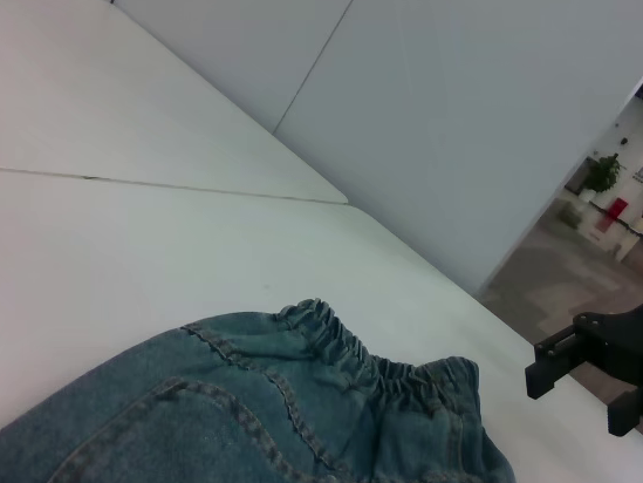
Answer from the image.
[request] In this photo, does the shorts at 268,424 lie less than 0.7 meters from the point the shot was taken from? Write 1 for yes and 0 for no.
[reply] 1
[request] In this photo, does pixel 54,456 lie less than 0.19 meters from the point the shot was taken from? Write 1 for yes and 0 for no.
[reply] 0
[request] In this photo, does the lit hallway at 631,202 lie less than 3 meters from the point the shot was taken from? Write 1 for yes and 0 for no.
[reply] 0
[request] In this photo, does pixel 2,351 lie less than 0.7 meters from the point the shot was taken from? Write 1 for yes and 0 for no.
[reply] 1
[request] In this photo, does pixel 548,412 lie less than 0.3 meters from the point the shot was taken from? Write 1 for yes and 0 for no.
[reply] 0
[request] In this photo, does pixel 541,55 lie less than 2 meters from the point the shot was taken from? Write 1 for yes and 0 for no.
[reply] 1
